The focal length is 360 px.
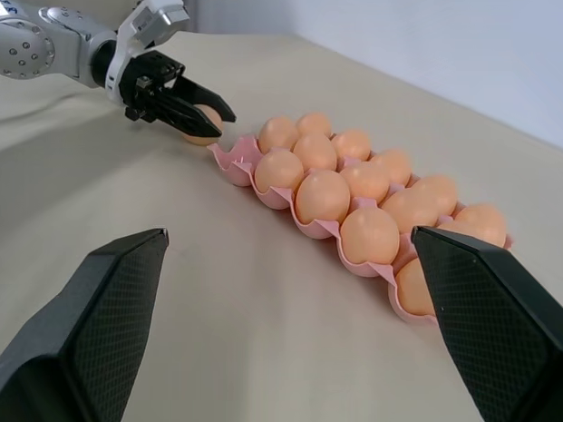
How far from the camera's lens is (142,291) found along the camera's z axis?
8.2cm

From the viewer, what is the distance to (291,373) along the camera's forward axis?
19.8 cm

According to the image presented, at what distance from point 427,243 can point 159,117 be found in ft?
0.996

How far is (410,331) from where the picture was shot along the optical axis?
23.2cm

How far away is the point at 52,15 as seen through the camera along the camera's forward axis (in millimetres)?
309

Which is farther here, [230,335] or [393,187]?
[393,187]

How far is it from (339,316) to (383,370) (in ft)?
0.138

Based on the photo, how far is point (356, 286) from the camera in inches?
10.23

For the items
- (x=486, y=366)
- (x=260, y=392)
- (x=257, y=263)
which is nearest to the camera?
(x=486, y=366)

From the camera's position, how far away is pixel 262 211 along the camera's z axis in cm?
31.6

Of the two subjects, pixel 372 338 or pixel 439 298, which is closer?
pixel 439 298

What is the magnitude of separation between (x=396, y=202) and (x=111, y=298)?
0.244 m

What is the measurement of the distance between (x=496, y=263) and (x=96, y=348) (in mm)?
78

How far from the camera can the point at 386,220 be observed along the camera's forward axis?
0.252 metres

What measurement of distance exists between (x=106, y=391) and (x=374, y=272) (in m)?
0.210

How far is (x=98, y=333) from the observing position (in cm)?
6.2

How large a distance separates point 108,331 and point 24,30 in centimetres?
33.2

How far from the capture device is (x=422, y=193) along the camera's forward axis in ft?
0.924

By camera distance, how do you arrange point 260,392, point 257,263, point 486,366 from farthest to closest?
point 257,263, point 260,392, point 486,366

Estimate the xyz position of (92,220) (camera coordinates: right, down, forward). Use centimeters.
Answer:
(-14.7, 0.7, 27.4)

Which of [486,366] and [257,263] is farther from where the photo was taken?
[257,263]

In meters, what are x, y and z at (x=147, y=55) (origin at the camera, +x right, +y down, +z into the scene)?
(-0.124, -0.144, 0.325)

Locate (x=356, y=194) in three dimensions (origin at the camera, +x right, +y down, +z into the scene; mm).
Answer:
(60, -13, 285)
